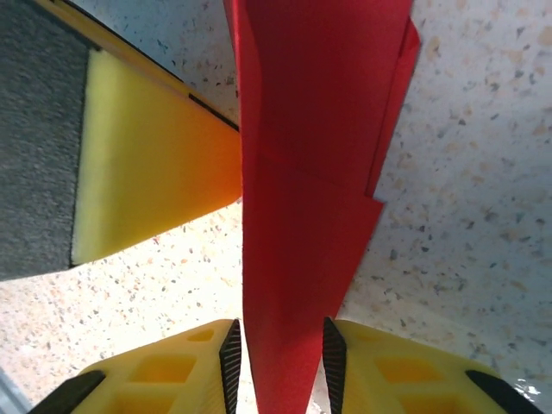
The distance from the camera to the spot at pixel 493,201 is 85 mm.
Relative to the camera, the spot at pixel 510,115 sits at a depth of 81 mm.
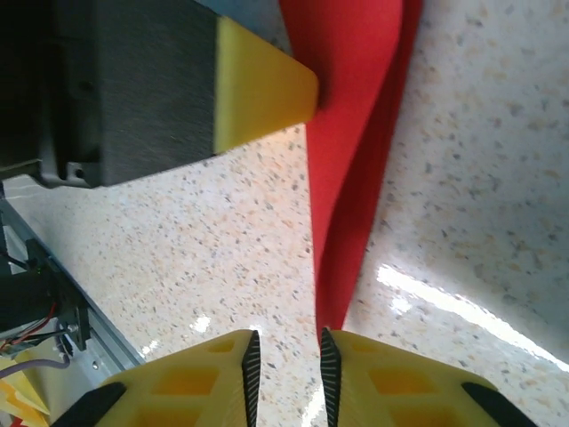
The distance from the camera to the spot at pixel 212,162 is 181 mm.
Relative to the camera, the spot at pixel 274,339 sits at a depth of 174 mm.
